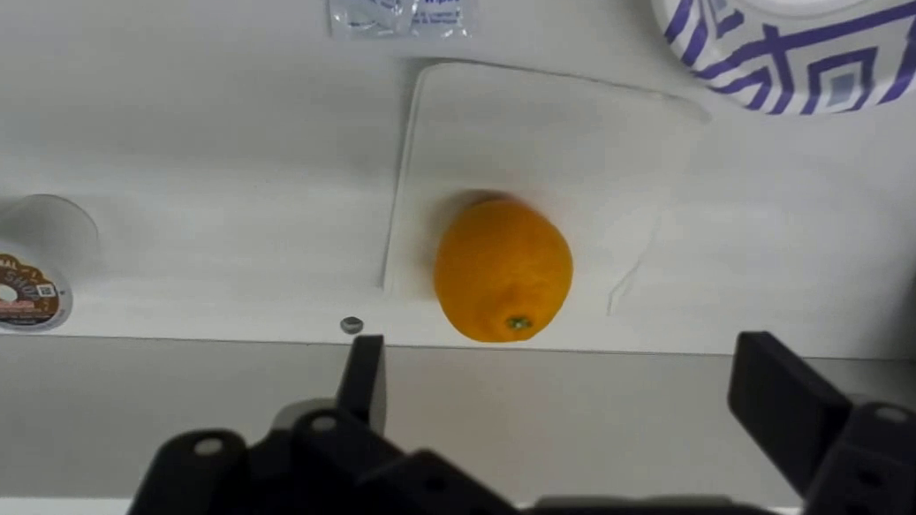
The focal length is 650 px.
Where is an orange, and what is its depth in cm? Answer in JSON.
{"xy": [503, 258], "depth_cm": 26.9}
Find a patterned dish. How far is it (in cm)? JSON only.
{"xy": [842, 59], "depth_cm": 24.6}
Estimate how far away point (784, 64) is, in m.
0.246
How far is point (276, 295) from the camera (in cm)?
33.8
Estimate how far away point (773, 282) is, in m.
0.342
